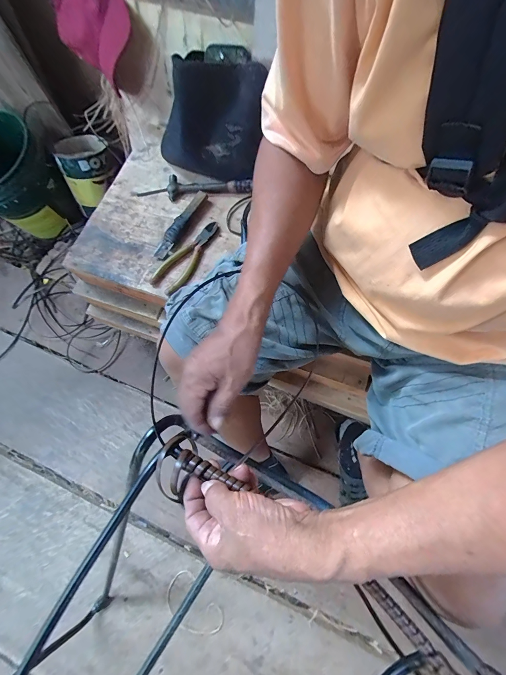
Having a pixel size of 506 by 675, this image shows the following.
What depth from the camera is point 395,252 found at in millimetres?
272

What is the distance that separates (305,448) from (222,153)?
2.218ft

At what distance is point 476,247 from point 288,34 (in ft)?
0.73

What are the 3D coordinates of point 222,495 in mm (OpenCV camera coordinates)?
(-26, 134, 248)

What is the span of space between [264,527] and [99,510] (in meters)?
0.66

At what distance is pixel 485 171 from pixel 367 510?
0.26m

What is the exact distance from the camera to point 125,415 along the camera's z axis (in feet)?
2.50

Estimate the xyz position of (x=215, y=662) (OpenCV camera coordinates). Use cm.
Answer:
(-7.3, 64.4, 57.9)

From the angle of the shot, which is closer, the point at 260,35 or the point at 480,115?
the point at 480,115

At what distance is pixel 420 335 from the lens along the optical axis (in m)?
0.33

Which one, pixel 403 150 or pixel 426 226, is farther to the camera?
pixel 426 226

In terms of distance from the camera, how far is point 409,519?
20.1 centimetres

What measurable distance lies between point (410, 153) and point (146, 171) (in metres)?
0.58

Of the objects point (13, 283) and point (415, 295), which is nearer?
point (415, 295)

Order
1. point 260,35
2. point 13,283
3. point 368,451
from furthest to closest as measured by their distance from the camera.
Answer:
point 13,283, point 260,35, point 368,451

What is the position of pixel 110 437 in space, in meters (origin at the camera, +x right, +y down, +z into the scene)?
(-0.364, 0.254, 0.742)

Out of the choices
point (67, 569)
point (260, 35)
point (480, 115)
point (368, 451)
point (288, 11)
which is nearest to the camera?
point (480, 115)

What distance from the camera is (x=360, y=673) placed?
560 mm

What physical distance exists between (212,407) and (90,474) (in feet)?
2.03

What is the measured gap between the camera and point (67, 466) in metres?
0.73

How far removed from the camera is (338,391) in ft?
1.90

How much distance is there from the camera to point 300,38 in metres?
0.22

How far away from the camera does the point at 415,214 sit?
0.25m
